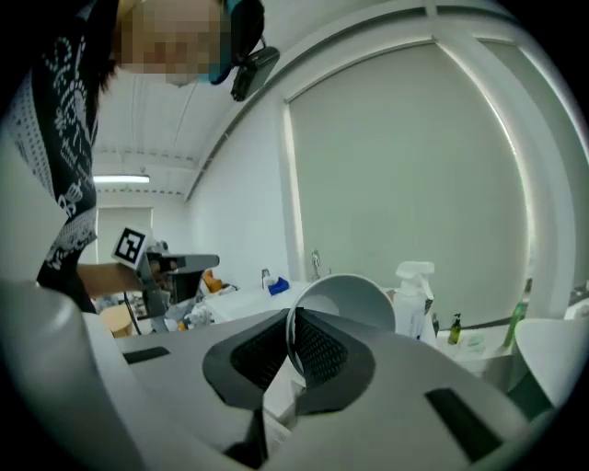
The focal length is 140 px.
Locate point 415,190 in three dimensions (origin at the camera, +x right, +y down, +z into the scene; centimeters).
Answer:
(65.6, -27.0, 58.6)

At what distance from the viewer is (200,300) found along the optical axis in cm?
133.5

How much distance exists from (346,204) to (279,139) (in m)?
0.800

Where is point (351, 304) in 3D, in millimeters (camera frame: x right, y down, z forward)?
(54, 62, 121)

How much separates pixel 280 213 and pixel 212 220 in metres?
1.579

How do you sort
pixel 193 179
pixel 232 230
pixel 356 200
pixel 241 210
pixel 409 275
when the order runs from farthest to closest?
pixel 193 179
pixel 232 230
pixel 241 210
pixel 356 200
pixel 409 275

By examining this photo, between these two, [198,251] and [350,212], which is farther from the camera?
[198,251]

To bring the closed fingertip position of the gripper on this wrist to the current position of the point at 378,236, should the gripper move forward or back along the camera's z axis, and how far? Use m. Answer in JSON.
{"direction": "forward", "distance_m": 0.627}

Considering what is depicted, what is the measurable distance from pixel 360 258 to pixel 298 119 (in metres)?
1.328

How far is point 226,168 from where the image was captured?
163.5 cm

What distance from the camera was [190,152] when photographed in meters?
1.997

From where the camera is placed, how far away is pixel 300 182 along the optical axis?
3.531 ft

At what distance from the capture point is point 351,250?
84.5 centimetres

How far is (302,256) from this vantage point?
1.078 m

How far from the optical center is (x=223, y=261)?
5.721 ft

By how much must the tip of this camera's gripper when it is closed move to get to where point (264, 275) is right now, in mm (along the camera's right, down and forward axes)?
(-208, 200, 859)

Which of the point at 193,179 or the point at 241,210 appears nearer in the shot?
the point at 241,210

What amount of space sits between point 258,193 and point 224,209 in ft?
2.566

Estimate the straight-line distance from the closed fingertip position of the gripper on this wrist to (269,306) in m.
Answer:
0.682

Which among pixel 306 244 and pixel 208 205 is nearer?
pixel 306 244

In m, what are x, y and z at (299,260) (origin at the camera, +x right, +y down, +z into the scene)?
(0.039, 0.158, 1.062)

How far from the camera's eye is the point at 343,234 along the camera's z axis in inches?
34.34

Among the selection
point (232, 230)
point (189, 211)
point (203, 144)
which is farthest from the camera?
point (189, 211)

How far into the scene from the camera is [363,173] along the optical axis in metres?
0.763

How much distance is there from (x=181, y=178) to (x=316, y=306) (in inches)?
165.28

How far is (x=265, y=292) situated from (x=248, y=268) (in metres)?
0.499

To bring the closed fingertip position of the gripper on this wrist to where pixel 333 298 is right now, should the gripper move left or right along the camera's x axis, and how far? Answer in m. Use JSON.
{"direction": "right", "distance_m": 0.045}
